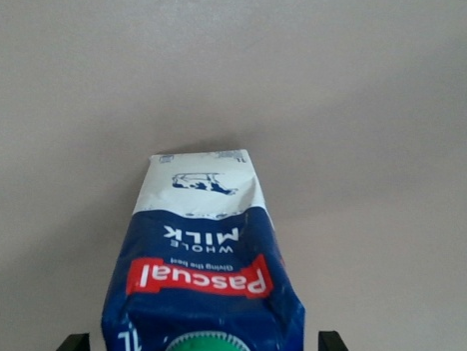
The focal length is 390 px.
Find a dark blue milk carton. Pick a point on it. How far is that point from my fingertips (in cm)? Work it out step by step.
Where the fingertips would meet: pixel (204, 338), depth ≈ 16.4 cm
Dark blue milk carton: pixel (204, 318), depth ≈ 13.2 cm
Ahead = object depth − fingertip depth = 13.2 − 16.4 = -3.2 cm
Right of the fingertips ≈ 0.2 cm
Down from the fingertips ≈ -1.8 cm
Straight-line distance = √(ahead² + right² + down²) = √((-3.2)² + 0.2² + (-1.8)²) = 3.7 cm
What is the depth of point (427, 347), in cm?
39.4
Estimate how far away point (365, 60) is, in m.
0.292
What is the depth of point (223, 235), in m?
0.185
